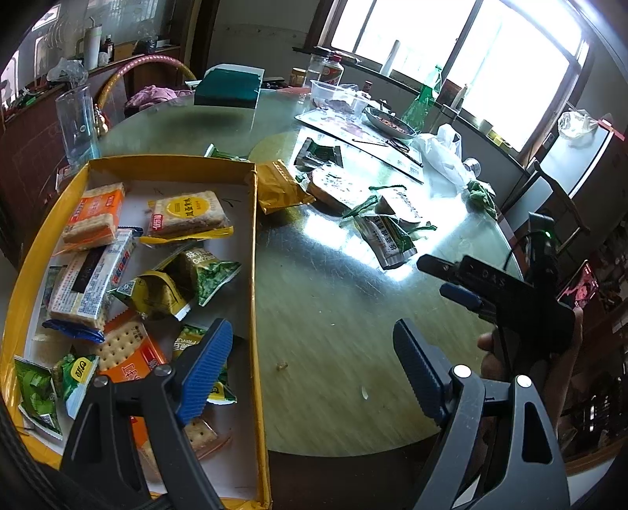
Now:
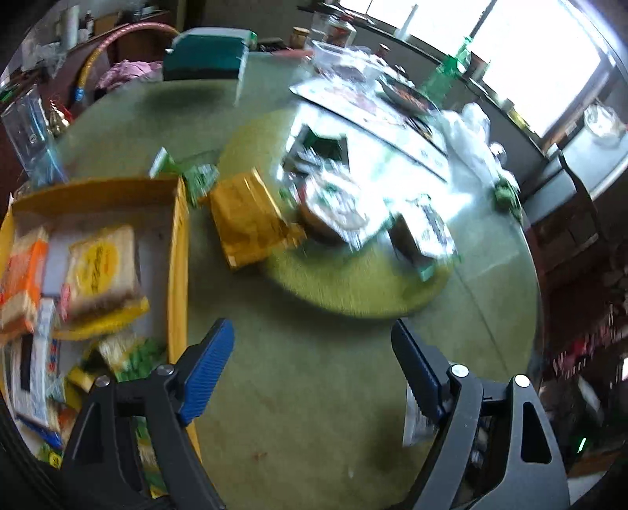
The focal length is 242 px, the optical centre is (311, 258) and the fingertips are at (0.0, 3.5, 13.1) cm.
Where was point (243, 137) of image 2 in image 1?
[261, 149]
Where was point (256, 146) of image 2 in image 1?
[273, 153]
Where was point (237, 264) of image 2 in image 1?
[268, 213]
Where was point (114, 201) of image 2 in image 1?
[190, 175]
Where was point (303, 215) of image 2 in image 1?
[312, 190]
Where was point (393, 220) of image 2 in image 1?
[376, 198]
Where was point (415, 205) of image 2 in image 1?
[392, 189]
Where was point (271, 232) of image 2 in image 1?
[293, 195]
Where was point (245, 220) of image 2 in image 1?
[276, 186]
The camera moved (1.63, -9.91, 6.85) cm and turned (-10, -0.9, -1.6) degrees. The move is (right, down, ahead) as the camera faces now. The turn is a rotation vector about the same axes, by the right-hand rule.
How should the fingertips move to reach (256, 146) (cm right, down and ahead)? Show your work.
Match in image 1: (273, 153)
Lens distortion: small
Corrected for the turn = (273, 153) rotated by (10, 0.9, 1.6) degrees = (277, 97)
Disparity in y = 97 − 146 = -49 px
Pixels from centre = 97 − 258 = -161 px
Depth = (focal length × move down − pixels from centre × move ahead) / disparity = (242 × (-9.91) − (-161) × 6.85) / (-49) = (-2398.22 − (-1102.85)) / (-49) = -1295.37 / (-49) = 26.4 cm
Right of the camera ≈ -6.7 cm
Down from the camera ≈ -13.6 cm
From the fingertips = (right, down, depth) − fingertips = (-6.7, -13.6, 26.4) − (0.0, 3.5, 13.1) = (-6.7, -17.1, 13.3) cm
Would the fingertips close on that exact spot? no
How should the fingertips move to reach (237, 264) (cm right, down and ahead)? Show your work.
Match in image 1: (268, 213)
Lens distortion: small
Corrected for the turn = (268, 213) rotated by (10, 0.9, 1.6) degrees = (272, 166)
Disparity in y = 166 − 264 = -98 px
Pixels from centre = 166 − 258 = -92 px
Depth = (focal length × move down − pixels from centre × move ahead) / disparity = (242 × (-9.91) − (-92) × 6.85) / (-98) = (-2398.22 − (-630.2)) / (-98) = -1768.02 / (-98) = 18.0 cm
Right of the camera ≈ -5.7 cm
Down from the camera ≈ 0.4 cm
From the fingertips = (right, down, depth) − fingertips = (-5.7, 0.4, 18.0) − (0.0, 3.5, 13.1) = (-5.7, -3.1, 4.9) cm
Would the fingertips close on that exact spot? no
